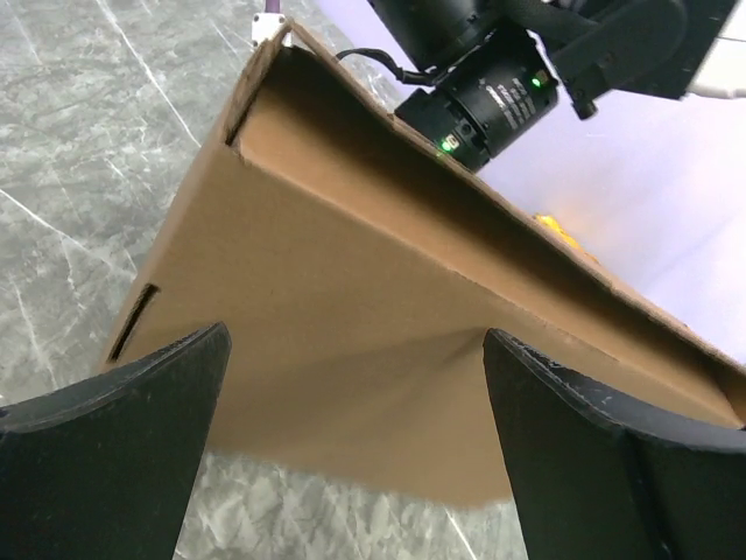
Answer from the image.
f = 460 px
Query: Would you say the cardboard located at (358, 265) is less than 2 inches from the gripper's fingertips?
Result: yes
